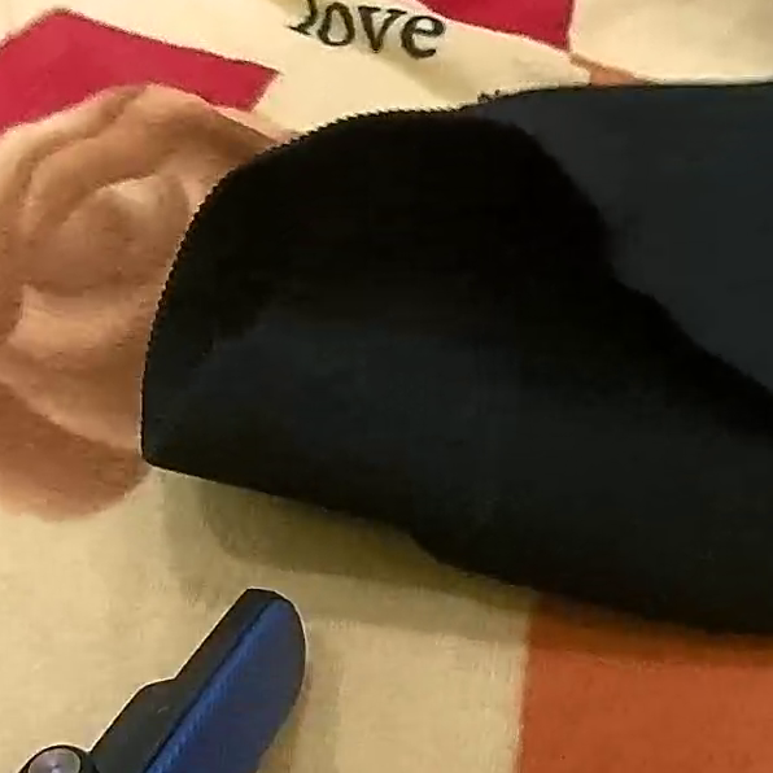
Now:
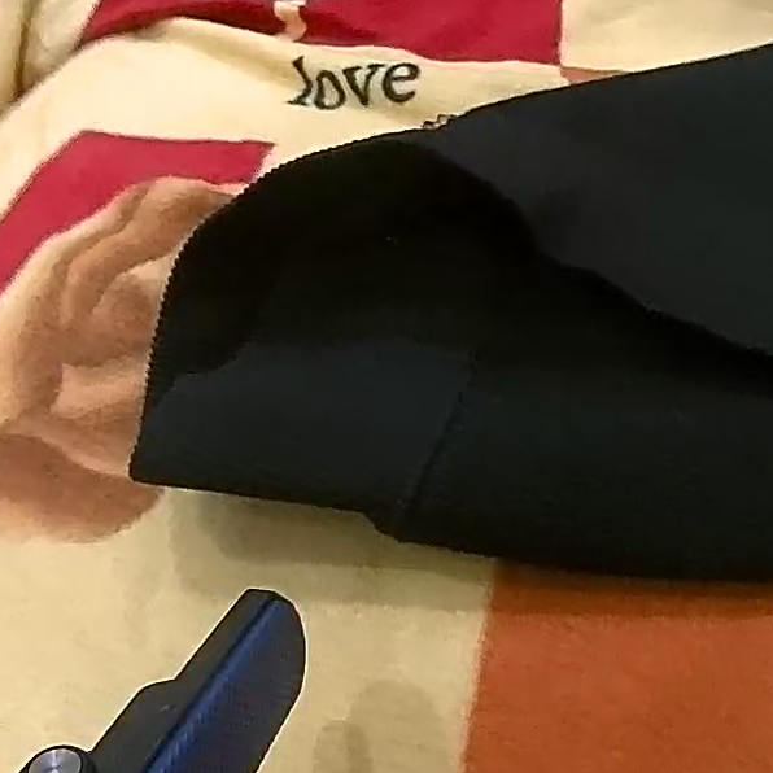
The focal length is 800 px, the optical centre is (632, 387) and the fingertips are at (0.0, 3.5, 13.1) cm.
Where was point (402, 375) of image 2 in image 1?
[452, 379]
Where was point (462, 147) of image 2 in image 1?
[551, 139]
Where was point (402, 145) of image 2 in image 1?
[500, 127]
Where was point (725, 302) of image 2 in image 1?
[766, 353]
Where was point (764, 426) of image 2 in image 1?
out of view
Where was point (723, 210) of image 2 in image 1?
[761, 257]
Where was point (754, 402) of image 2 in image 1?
out of view
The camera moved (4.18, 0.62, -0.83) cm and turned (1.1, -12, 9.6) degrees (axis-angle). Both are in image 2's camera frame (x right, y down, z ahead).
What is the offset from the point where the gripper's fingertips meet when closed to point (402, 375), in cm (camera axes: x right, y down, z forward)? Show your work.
Match in image 1: (452, 379)
Lens distortion: small
Without the rotation = (452, 379) rotated by (-1.1, 12, -9.6) degrees = (624, 410)
Disparity in x = 624 - 402 = 222 px
Pixels from centre = 624 - 632 = -8 px
Depth = (focal length × move right - pixels from centre × move ahead) / disparity = (800 × 4.18 - (-8) × (-0.83)) / 222 = (3344 - 6.64) / 222 = 3337.36 / 222 = 15.0 cm
Right of the camera ≈ -4.5 cm
Down from the camera ≈ -0.2 cm
Offset = (right, down, depth) - fingertips = (-4.5, -0.2, 15.0) - (0.0, 3.5, 13.1) = (-4.5, -3.7, 1.9) cm
Between the fingers? no
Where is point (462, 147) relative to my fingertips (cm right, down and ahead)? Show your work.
Match in image 1: (551, 139)
Lens distortion: small
Without the rotation = (551, 139) rotated by (-1.1, 12, -9.6) degrees = (680, 160)
Disparity in x = 680 - 462 = 218 px
Pixels from centre = 680 - 632 = 48 px
Depth = (focal length × move right - pixels from centre × move ahead) / disparity = (800 × 4.18 - 48 × (-0.83)) / 218 = (3344 - (-39.84)) / 218 = 3383.84 / 218 = 15.5 cm
Right of the camera ≈ -3.5 cm
Down from the camera ≈ -4.9 cm
Offset = (right, down, depth) - fingertips = (-3.5, -4.9, 15.5) - (0.0, 3.5, 13.1) = (-3.5, -8.4, 2.4) cm
Between the fingers? no
